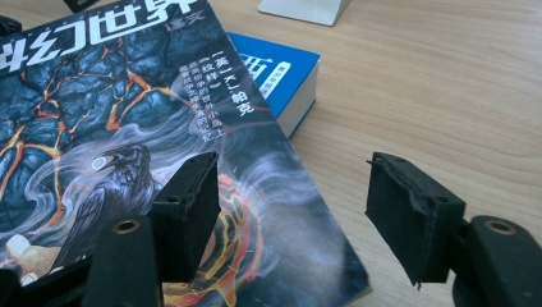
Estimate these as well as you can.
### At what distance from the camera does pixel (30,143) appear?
It's 14.6 centimetres away.

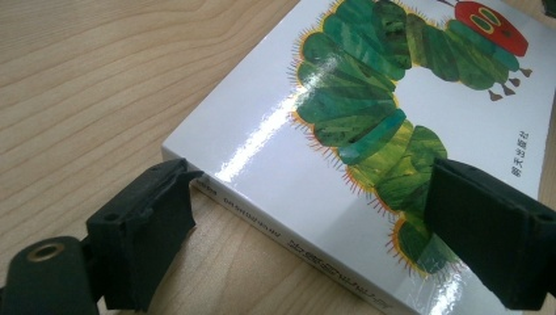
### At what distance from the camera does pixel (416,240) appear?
It's 8.9 centimetres away.

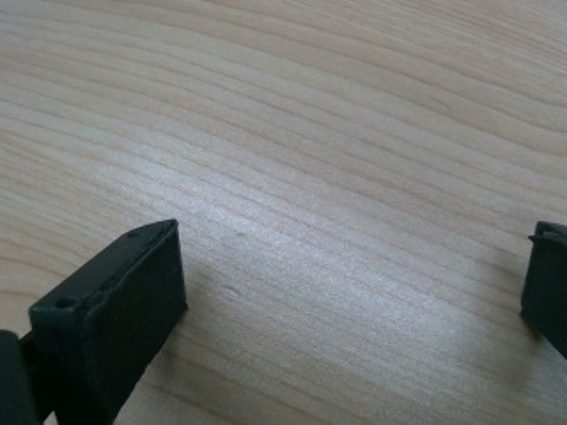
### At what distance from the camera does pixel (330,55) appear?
It's 12.7 centimetres away.

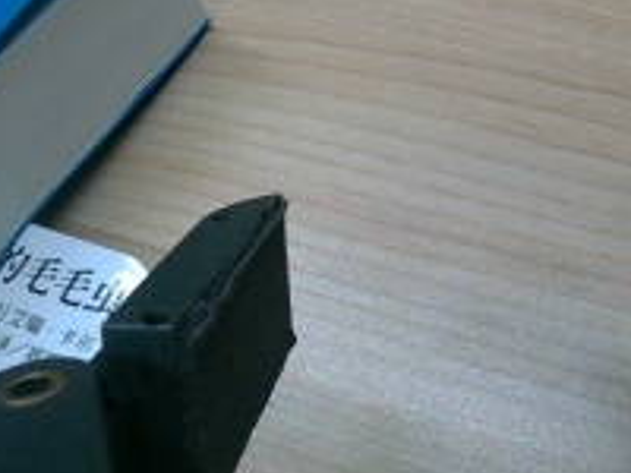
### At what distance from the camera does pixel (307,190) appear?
It's 16.0 centimetres away.

